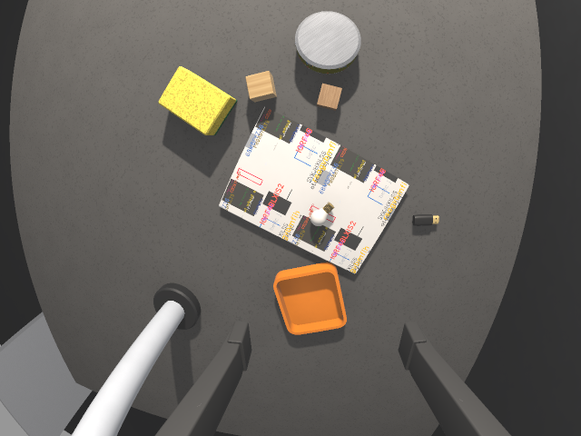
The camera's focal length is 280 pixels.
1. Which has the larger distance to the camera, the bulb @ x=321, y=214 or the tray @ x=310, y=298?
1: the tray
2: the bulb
1
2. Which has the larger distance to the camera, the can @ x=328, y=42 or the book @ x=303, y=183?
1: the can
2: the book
2
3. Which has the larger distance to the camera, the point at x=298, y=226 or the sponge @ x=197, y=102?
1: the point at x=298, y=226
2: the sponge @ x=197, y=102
1
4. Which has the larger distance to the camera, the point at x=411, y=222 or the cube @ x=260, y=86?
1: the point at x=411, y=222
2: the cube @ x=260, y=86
1
